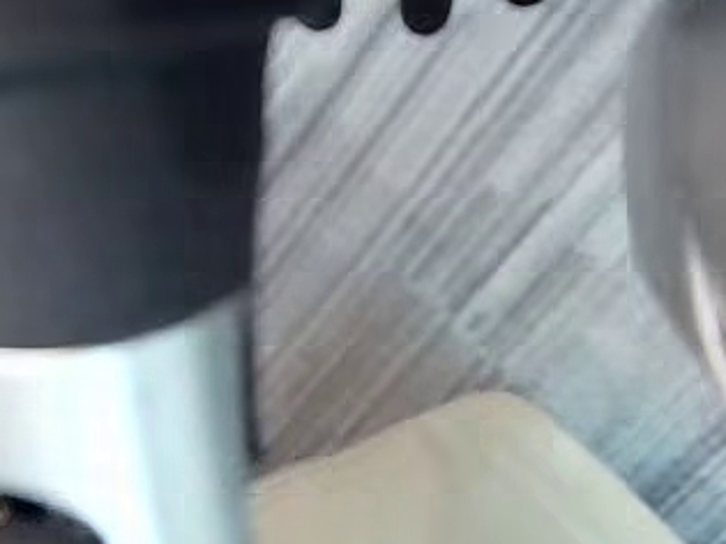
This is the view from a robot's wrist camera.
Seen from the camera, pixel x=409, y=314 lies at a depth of 71.5 cm.
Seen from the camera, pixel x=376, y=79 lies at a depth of 72.4 cm.
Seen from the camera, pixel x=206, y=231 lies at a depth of 5.0 cm.
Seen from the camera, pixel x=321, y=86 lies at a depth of 75.1 cm.
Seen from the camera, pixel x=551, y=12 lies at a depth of 64.8 cm.
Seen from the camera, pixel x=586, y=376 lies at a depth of 64.6 cm.
